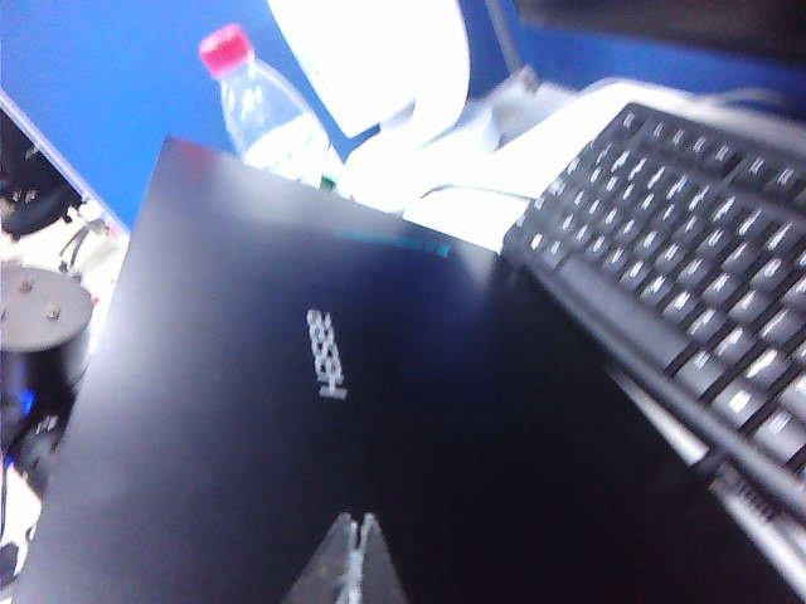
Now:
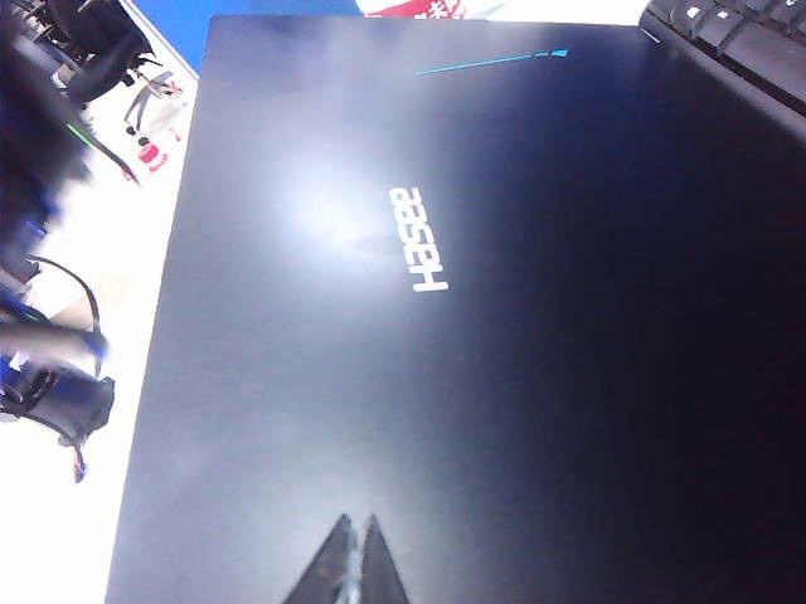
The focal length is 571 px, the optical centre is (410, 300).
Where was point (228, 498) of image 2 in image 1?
out of view
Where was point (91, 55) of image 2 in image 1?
[32, 194]
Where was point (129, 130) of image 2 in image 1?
[61, 267]
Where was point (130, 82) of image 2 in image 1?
[69, 220]
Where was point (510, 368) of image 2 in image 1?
hidden
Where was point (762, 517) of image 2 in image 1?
out of view
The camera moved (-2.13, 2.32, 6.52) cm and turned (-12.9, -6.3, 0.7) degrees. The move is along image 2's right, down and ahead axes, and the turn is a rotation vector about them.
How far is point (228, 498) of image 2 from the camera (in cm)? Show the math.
Match in image 1: out of view, so can't triangulate
Depth by eye ~ 12.5 cm
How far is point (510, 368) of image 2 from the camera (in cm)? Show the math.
Match in image 1: hidden, so can't triangulate
Depth by eye ~ 16.1 cm
